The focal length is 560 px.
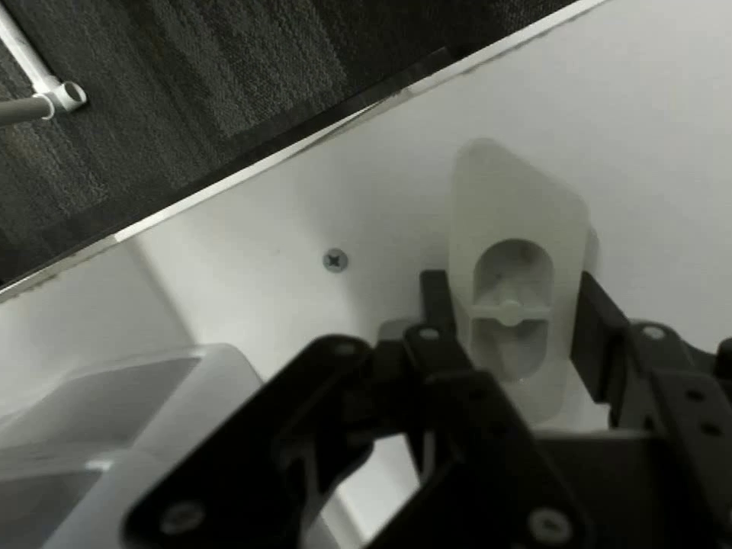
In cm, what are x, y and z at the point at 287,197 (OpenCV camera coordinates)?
(-2.3, -2.3, 17.0)

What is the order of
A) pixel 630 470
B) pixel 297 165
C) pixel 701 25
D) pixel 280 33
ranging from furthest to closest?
pixel 280 33 → pixel 297 165 → pixel 701 25 → pixel 630 470

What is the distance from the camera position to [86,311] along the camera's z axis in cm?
19.8

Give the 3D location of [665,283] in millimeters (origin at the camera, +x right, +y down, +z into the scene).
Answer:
(89, 3, 160)

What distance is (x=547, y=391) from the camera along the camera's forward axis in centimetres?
16.0

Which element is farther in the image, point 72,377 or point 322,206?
point 72,377

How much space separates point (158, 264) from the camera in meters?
0.186

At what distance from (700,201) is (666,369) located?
0.070 metres

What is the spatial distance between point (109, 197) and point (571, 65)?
3.581 feet

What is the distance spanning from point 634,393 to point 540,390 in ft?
0.162

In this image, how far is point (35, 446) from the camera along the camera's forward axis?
16.2 centimetres

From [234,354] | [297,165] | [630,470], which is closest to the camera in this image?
[630,470]

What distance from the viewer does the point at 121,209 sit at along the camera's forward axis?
43.13 inches

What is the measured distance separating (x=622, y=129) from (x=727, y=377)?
0.230 feet

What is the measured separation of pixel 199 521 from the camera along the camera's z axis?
7.8 centimetres

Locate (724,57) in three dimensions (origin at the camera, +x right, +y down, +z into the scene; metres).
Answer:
(0.091, -0.055, 0.135)

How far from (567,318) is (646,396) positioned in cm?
5.3

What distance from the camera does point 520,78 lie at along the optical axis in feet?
0.479

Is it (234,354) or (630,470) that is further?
(234,354)

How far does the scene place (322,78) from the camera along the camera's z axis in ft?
3.062

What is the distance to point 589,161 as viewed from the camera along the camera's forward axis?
0.494 feet

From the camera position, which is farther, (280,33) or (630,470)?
(280,33)

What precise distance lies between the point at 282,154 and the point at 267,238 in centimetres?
2.6
